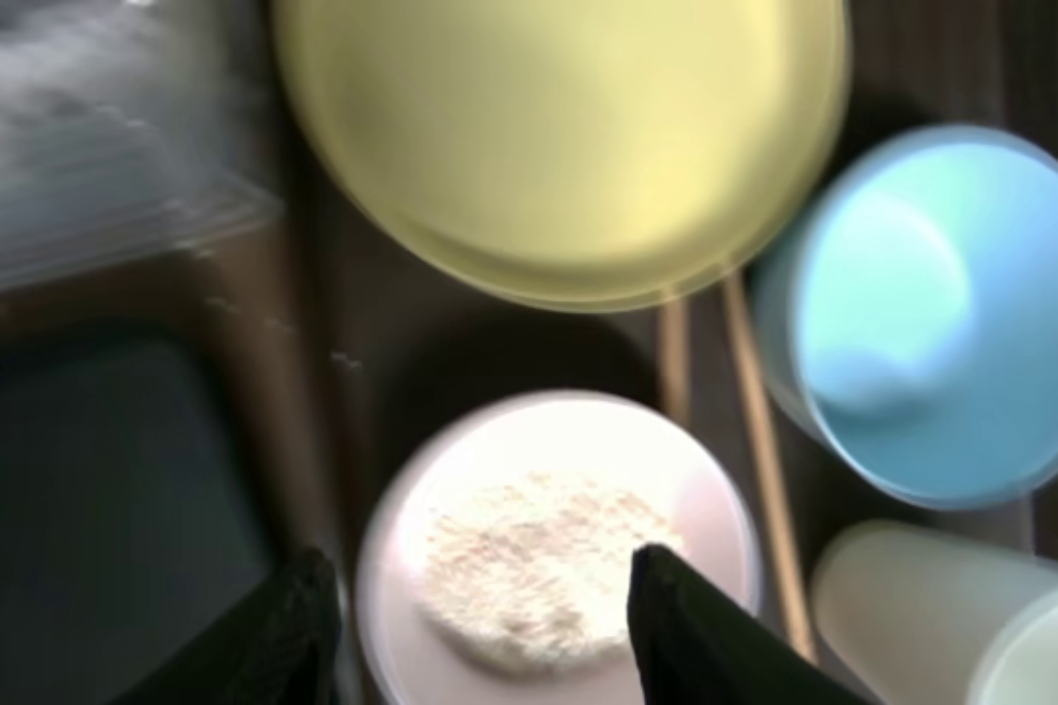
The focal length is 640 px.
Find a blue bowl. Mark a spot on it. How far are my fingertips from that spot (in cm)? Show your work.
Where the fingertips would meet: pixel (470, 579), depth ≈ 9.5 cm
Blue bowl: pixel (927, 292), depth ≈ 24.9 cm
Forward = object depth - fingertip depth = 24.9 - 9.5 = 15.4 cm
Right of the fingertips ≈ 17.9 cm
Down from the fingertips ≈ -5.8 cm
Distance = √(forward² + right² + down²) = √(15.4² + 17.9² + (-5.8)²) = 24.3 cm
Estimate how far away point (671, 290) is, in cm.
21.7
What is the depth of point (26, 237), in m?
0.208
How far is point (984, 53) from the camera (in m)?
0.254
